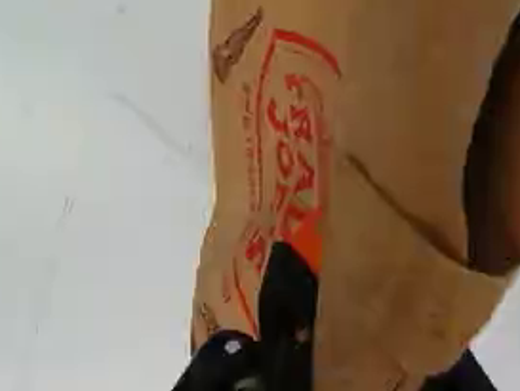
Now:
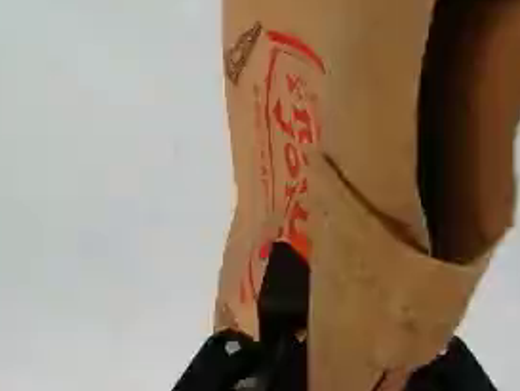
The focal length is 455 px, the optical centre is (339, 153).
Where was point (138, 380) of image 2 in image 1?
out of view
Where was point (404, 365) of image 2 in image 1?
on the gripper
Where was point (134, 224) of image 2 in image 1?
[18, 303]
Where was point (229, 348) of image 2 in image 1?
on the gripper
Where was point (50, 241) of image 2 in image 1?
out of view
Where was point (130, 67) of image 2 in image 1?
out of view
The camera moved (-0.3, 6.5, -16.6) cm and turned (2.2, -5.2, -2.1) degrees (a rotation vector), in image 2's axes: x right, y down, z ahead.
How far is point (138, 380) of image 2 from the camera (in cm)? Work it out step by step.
Same point in image 1: out of view, so can't triangulate
Depth by eye ≈ 78.1 cm
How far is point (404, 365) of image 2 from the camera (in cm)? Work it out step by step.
Same point in image 1: it moves with the camera, so can't triangulate
Depth by eye ≈ 8.8 cm
